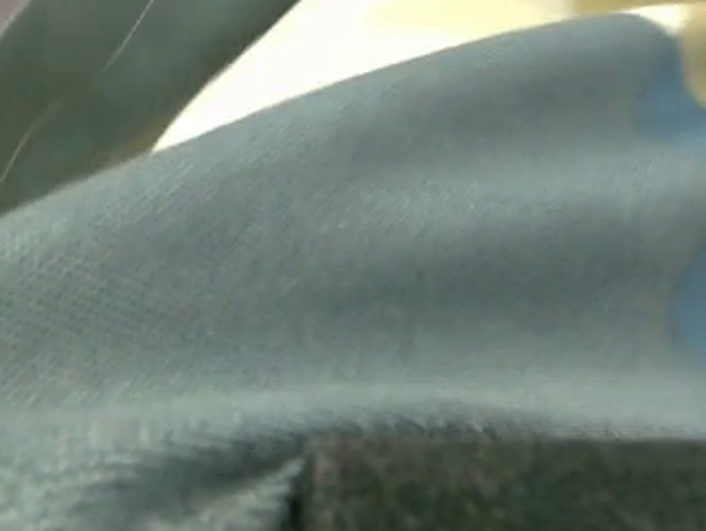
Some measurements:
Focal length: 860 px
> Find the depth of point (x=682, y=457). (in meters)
0.04 meters
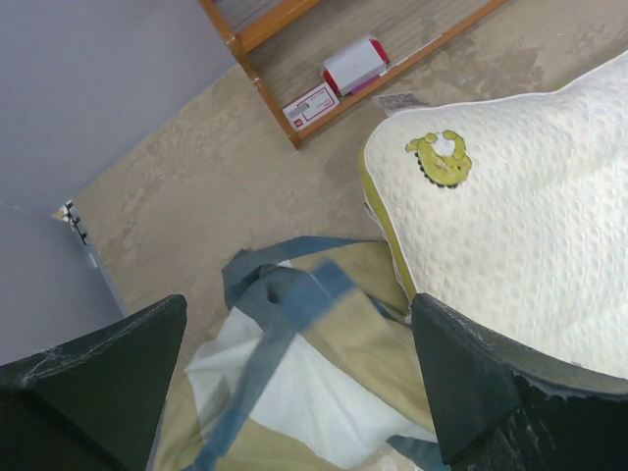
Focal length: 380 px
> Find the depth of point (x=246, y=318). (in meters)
0.40 meters
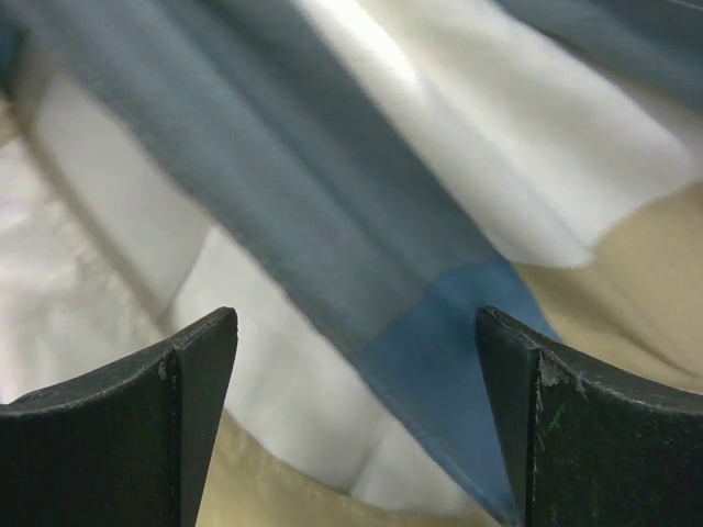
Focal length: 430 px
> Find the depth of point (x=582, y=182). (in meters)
0.14 meters
